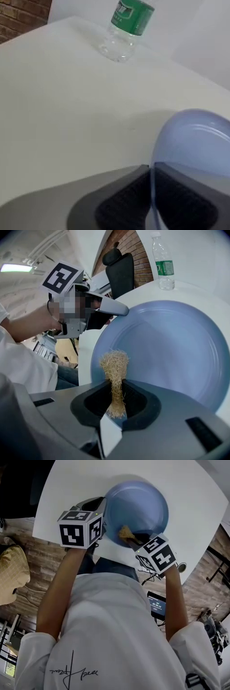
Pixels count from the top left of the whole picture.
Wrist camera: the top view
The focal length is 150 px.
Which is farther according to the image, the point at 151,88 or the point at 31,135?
the point at 151,88

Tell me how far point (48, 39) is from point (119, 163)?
0.777ft

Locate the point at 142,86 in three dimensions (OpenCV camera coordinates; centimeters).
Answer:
(4.7, -4.9, 24.4)

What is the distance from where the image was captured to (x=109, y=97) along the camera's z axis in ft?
0.643

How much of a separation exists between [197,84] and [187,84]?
5.6cm

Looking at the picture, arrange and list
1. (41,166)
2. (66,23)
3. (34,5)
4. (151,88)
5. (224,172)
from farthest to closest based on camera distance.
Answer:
(34,5) > (66,23) > (151,88) > (224,172) > (41,166)

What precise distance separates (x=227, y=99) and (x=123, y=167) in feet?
1.401

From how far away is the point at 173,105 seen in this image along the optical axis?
0.784 feet

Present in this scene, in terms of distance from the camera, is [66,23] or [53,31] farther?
[66,23]

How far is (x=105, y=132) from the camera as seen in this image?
0.159 m

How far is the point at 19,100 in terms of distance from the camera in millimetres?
142

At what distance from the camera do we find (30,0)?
1.655 feet

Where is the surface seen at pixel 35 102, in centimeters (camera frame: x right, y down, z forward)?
(-8.4, -1.1, 14.8)

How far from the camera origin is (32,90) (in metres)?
0.156

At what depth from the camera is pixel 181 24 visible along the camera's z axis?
1.076ft

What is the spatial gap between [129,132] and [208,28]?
497 millimetres

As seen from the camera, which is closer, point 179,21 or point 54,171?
point 54,171

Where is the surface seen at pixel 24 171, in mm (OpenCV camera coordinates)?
(-70, 45, 106)

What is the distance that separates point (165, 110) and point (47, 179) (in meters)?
0.184

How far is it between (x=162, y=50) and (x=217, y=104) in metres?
0.223

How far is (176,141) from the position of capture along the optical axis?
0.155 m

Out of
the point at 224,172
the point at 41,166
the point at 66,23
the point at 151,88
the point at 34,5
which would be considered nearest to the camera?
the point at 41,166

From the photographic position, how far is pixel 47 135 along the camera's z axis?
0.133 m
